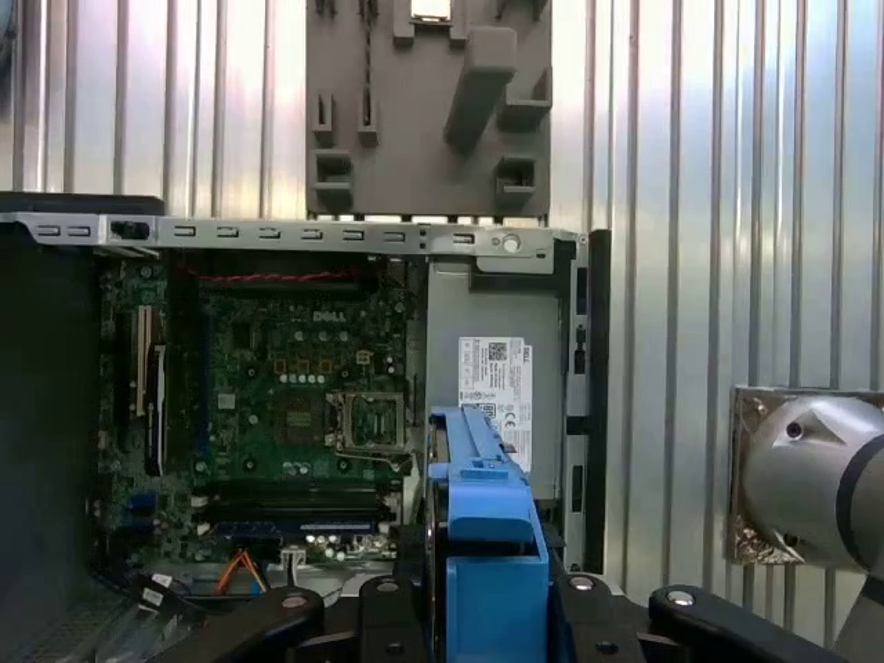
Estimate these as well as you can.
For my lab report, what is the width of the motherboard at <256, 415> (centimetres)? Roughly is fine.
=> Approximately 25 centimetres.
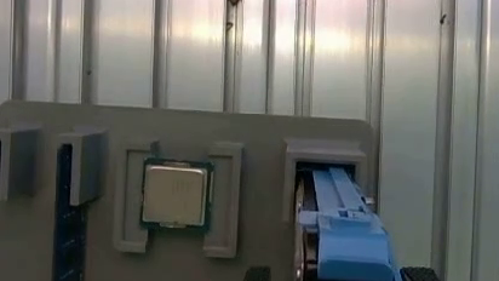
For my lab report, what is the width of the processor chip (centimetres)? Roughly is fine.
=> Approximately 3 centimetres.
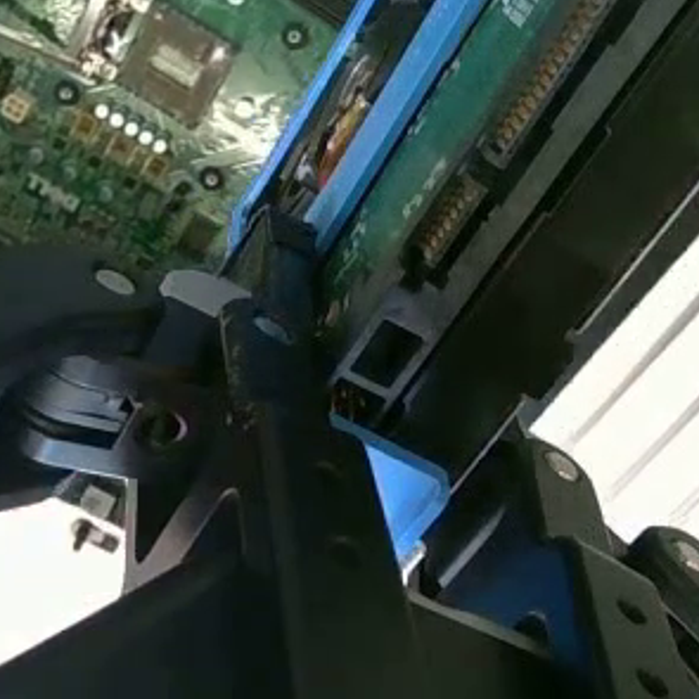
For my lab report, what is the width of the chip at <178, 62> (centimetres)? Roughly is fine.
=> Approximately 4 centimetres.
